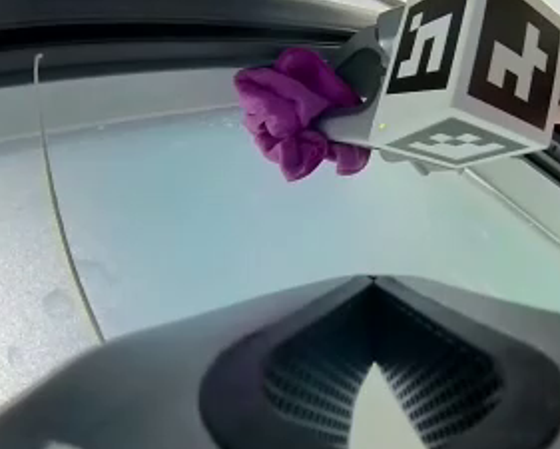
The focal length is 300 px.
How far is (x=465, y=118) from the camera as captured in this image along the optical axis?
8.9cm

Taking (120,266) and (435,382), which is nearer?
(435,382)

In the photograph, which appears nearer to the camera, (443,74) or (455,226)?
(443,74)

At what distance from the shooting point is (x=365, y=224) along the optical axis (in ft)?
0.743

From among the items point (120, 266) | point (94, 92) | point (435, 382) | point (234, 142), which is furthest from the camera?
point (234, 142)

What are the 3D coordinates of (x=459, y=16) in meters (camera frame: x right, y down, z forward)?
(0.065, -0.076, 0.080)

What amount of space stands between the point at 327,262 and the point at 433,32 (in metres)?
0.151

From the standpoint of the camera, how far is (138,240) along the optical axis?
18.6 centimetres

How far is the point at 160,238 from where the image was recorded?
190 mm

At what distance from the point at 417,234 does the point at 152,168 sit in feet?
0.677

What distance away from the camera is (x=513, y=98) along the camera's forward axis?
87mm

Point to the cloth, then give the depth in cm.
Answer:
(295, 112), 22.0 cm

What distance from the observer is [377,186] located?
257 millimetres

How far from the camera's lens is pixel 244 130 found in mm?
270

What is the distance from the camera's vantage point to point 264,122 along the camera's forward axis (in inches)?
8.99

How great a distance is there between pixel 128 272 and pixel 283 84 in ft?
0.523

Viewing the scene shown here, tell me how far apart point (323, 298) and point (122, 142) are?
0.206 metres

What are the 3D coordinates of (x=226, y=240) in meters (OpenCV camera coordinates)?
(-0.033, 0.010, 0.199)
